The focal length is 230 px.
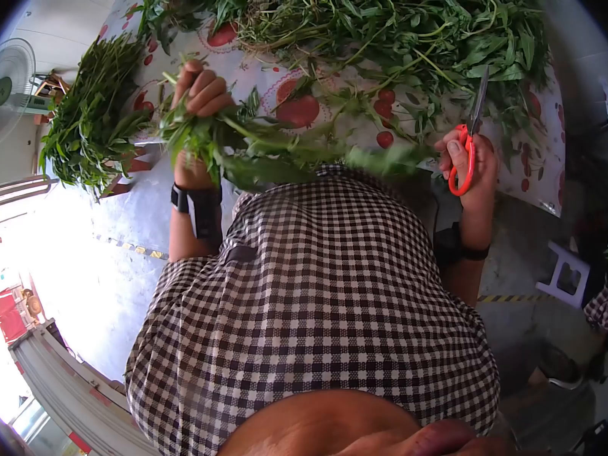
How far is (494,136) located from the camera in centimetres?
28.0

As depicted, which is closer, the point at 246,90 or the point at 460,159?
the point at 460,159

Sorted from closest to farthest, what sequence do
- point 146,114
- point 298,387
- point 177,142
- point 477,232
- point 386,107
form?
point 298,387
point 177,142
point 477,232
point 386,107
point 146,114

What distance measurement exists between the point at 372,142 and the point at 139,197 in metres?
1.540

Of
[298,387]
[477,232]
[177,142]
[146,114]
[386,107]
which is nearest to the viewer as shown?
[298,387]

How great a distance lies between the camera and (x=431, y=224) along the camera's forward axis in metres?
0.454

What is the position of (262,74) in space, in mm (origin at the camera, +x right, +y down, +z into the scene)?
(-64, -236, 300)

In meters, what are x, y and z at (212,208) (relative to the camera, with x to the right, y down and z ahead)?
(-0.120, -0.026, 0.290)

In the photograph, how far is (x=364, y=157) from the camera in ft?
0.839

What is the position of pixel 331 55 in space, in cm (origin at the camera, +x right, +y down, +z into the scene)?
(4.1, -25.6, 27.6)

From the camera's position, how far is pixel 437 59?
24.7 centimetres

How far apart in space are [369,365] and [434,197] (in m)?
0.507

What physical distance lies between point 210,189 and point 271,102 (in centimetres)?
15.5

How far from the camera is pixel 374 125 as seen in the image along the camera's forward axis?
0.302 meters

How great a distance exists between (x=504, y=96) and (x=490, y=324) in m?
2.061

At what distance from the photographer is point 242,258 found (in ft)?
0.795

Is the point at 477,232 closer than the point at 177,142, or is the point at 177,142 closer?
the point at 177,142

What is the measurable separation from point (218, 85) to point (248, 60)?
0.387 ft

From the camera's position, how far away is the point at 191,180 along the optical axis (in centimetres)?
28.4

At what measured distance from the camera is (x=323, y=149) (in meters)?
0.289

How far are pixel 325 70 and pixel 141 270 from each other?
176.5cm

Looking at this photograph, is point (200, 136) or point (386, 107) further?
point (386, 107)

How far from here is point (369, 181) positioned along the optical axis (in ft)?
1.410
